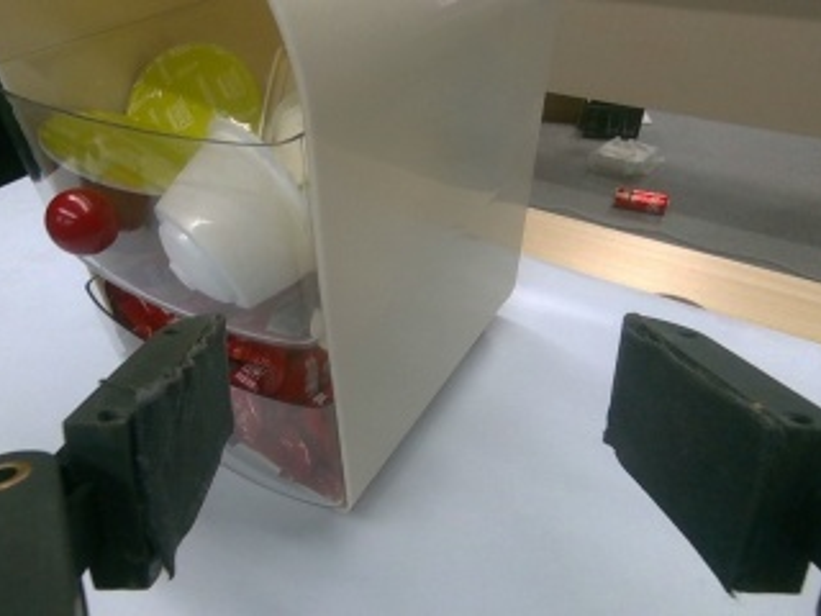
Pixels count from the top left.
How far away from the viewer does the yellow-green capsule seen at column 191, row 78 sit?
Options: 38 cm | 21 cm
21 cm
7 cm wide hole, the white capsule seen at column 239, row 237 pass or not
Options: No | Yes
Yes
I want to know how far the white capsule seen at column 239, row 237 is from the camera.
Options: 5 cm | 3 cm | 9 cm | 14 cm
14 cm
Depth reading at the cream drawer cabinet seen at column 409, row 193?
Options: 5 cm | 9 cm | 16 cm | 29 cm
16 cm
